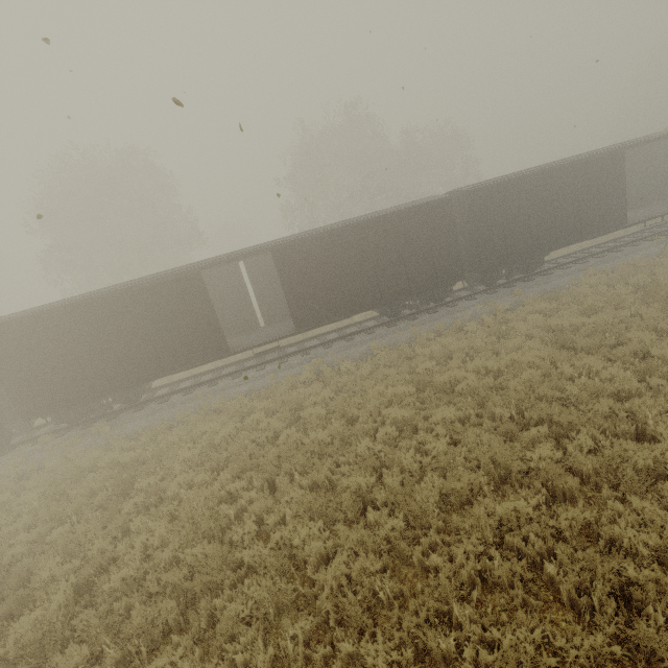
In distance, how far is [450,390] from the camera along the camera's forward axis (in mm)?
9609

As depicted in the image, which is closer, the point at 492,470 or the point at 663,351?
the point at 492,470

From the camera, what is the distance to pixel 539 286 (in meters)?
15.1

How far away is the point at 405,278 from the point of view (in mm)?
14422

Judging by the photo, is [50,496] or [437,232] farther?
[437,232]

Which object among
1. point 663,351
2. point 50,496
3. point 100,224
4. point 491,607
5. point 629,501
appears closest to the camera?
point 491,607

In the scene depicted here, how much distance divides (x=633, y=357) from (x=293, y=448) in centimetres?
884

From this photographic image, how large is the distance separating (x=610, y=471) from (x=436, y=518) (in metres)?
2.96

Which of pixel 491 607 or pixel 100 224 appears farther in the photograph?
pixel 100 224

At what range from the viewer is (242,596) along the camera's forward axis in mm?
5320

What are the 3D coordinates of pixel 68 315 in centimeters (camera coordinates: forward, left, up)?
(1208, 961, 66)

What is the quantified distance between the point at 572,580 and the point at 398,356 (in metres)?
8.49

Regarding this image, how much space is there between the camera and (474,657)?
383 centimetres

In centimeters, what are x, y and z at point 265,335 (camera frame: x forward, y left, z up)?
(1477, 302, -7)

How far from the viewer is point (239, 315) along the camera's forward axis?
16594 millimetres

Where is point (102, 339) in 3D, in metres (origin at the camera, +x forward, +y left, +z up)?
(12.48, 8.64, -0.21)

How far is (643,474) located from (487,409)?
3272 mm

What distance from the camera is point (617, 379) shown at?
305 inches

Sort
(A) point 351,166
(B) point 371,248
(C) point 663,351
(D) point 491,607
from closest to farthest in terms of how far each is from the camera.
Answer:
(D) point 491,607 → (C) point 663,351 → (B) point 371,248 → (A) point 351,166

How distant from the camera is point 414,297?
15180 mm

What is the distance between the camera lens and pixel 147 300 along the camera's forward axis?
12484 millimetres
